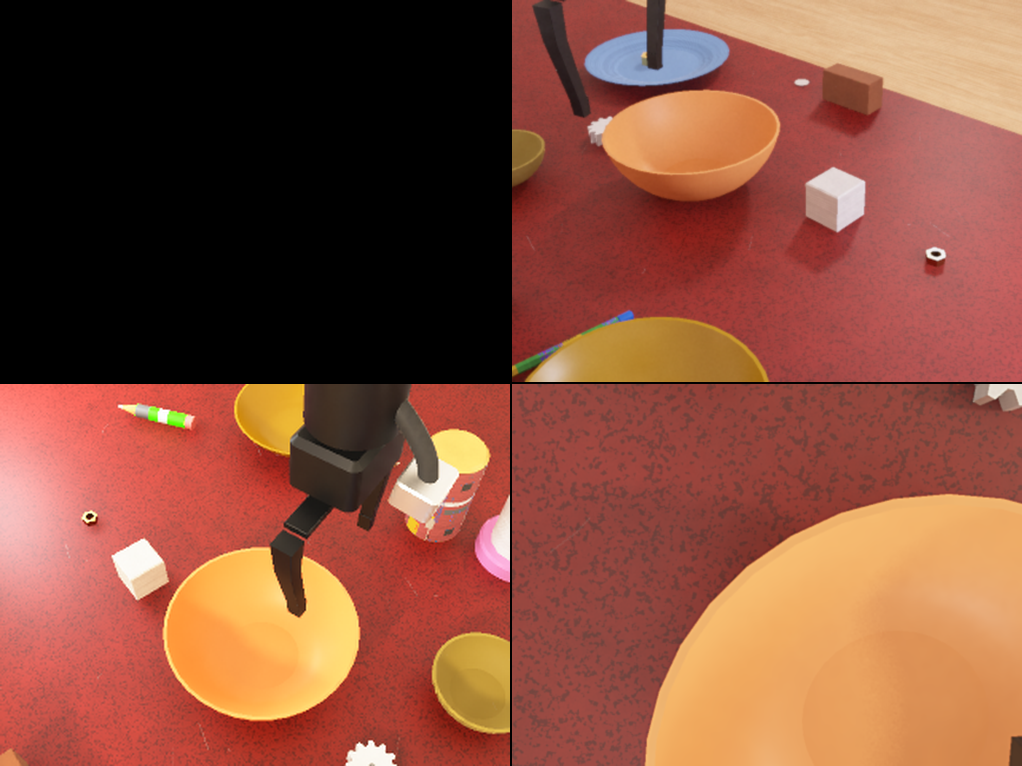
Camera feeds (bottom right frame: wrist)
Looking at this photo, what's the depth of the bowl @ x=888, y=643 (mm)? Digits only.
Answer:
252
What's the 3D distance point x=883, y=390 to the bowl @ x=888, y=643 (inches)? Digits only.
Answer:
4.0
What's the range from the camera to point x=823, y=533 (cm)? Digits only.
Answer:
18.8
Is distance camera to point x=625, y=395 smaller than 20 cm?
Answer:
No.
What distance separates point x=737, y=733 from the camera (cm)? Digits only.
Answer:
24.0
